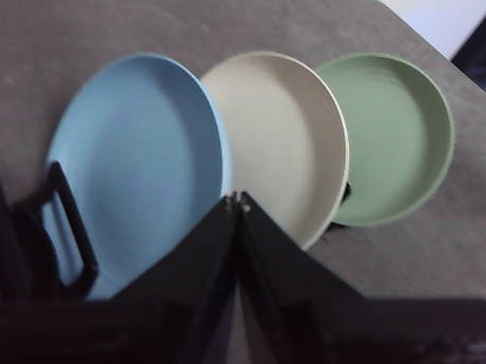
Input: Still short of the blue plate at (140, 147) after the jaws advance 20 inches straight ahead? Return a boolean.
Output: False
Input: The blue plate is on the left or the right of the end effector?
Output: Left
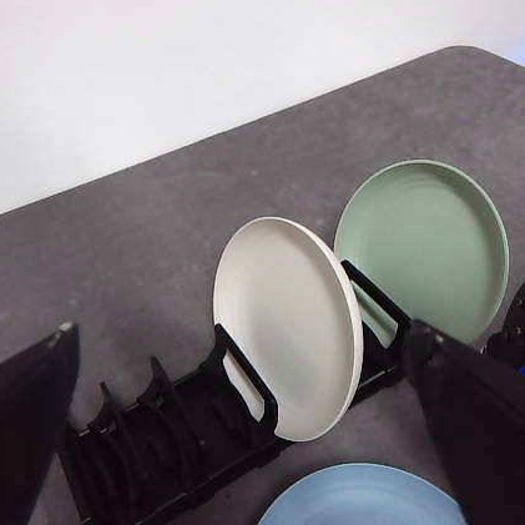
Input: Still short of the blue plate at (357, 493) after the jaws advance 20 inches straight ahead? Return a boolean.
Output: False
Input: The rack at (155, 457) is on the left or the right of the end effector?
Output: Left
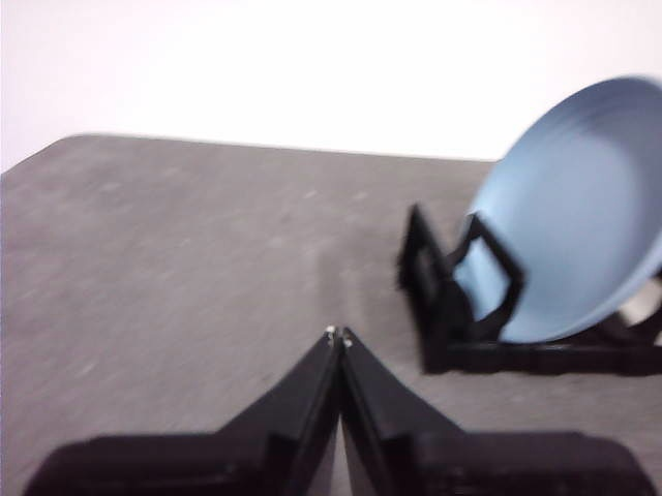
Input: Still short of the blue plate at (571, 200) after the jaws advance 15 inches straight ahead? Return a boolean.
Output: False
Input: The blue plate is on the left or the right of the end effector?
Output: Right
